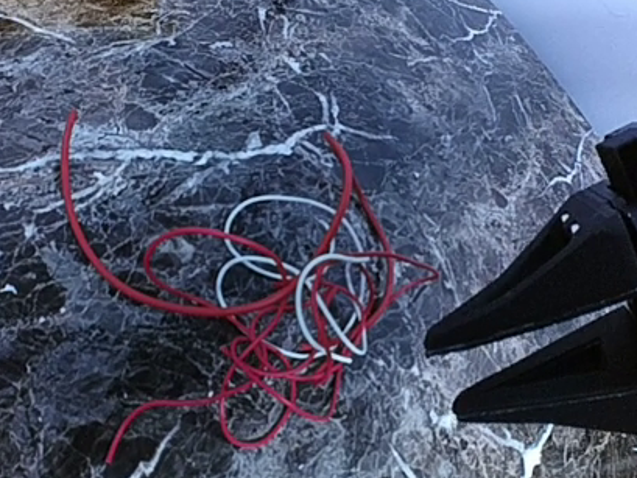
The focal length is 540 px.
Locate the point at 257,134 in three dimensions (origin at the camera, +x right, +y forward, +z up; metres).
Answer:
(-0.031, 0.267, 0.053)

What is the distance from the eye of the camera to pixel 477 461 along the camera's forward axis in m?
0.244

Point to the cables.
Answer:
[278,304]

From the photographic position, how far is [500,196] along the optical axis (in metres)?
0.364

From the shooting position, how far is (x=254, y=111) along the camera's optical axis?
0.898 ft

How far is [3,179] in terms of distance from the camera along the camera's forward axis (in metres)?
0.184

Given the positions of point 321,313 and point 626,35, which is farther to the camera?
point 626,35

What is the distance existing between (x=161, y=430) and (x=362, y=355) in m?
0.099

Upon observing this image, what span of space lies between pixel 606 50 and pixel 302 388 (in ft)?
1.916

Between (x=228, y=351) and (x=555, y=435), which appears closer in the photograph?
(x=228, y=351)

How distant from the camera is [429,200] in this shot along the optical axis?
31.6cm

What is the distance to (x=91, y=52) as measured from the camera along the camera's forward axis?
9.24 inches

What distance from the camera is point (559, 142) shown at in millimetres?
475

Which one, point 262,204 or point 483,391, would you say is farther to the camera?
point 262,204

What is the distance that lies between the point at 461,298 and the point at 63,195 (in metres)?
0.212

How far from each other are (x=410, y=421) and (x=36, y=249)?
0.578 ft

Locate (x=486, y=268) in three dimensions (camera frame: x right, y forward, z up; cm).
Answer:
(10.3, 31.7, -1.8)

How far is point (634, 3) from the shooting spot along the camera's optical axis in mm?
522
